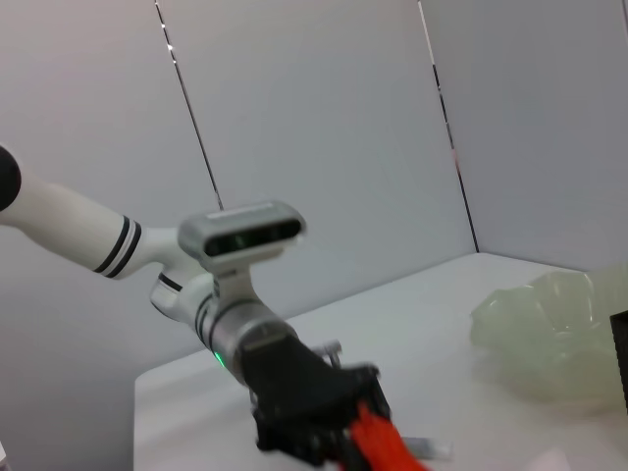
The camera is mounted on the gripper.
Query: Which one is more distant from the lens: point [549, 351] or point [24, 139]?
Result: In terms of distance to the camera, between point [549, 351] and point [24, 139] the larger belongs to point [24, 139].
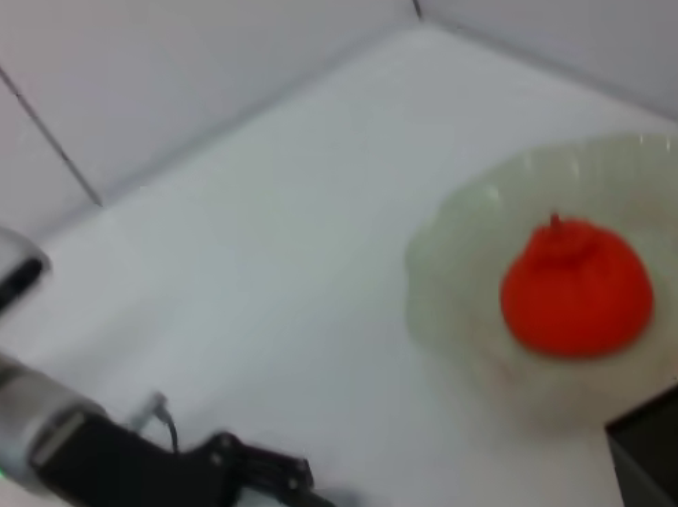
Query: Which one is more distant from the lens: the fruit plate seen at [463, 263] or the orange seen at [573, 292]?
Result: In terms of distance to the camera, between the fruit plate seen at [463, 263] and the orange seen at [573, 292] the larger belongs to the fruit plate.
